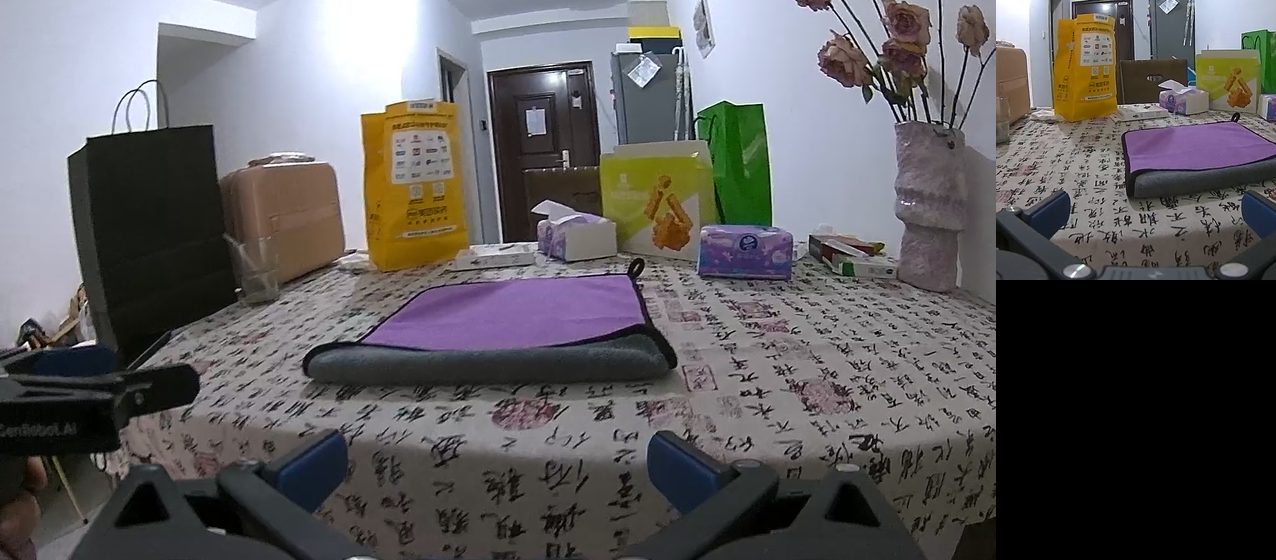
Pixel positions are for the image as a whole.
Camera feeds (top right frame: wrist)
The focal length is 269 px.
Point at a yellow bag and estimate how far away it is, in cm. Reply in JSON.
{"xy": [1086, 70], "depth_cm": 71.6}
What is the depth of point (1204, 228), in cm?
25.3
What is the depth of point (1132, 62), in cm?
150.3
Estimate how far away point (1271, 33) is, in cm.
79.0
